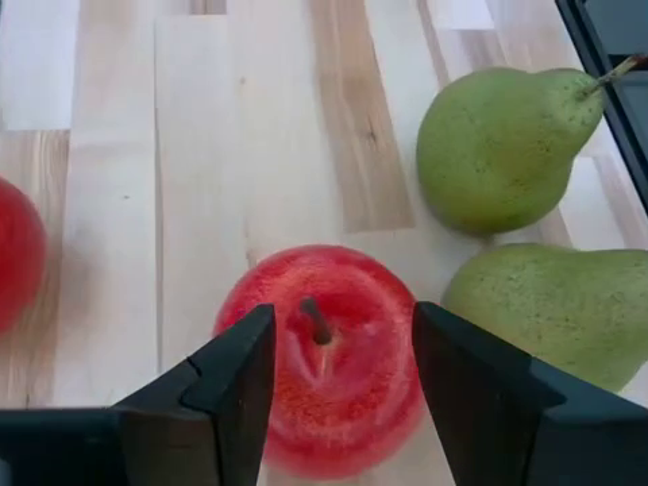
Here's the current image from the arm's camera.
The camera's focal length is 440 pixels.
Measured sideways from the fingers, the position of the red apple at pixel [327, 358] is 0.3 cm to the left.
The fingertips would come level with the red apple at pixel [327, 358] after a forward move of 2.0 cm.
